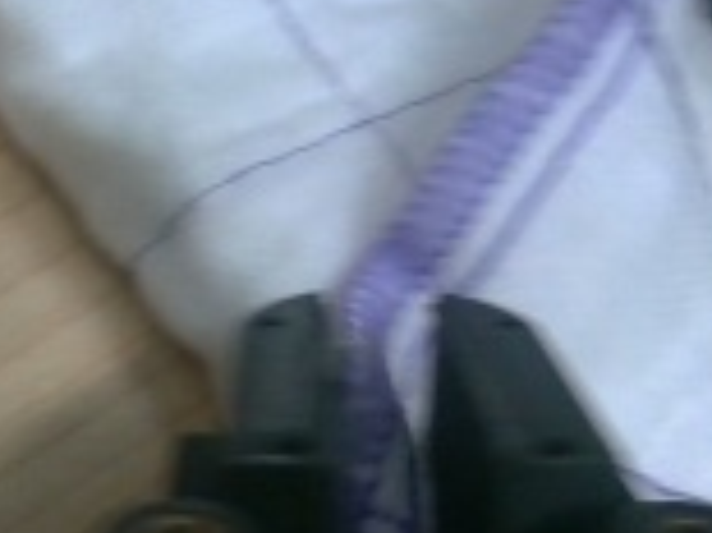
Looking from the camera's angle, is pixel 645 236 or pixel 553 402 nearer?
pixel 553 402

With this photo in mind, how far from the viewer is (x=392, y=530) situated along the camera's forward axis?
0.092 meters

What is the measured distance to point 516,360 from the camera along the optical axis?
0.092 meters

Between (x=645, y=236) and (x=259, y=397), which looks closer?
(x=259, y=397)

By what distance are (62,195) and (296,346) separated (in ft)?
0.152

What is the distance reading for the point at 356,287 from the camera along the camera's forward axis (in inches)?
4.20

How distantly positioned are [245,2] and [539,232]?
0.050 m

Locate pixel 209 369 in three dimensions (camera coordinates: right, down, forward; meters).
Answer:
(-0.017, 0.012, 0.113)

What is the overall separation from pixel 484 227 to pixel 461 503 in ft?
0.154

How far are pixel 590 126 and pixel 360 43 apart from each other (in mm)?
35

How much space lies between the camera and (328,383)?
0.291 ft

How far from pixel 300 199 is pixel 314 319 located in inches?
0.91

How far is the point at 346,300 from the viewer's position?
104 mm

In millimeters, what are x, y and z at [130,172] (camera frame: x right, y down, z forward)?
(-25, -10, 111)

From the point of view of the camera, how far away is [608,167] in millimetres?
145

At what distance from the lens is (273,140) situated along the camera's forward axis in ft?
0.399

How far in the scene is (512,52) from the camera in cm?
16.5

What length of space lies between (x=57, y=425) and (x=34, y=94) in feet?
0.126

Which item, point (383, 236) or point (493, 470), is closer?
point (493, 470)

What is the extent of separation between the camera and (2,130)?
0.128 meters

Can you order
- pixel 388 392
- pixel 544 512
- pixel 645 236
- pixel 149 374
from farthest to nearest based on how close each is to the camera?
pixel 645 236 → pixel 149 374 → pixel 388 392 → pixel 544 512

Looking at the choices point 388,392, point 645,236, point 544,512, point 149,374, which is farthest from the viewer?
point 645,236

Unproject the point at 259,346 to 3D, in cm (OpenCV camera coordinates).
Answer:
(-0.9, 0.8, 9.2)
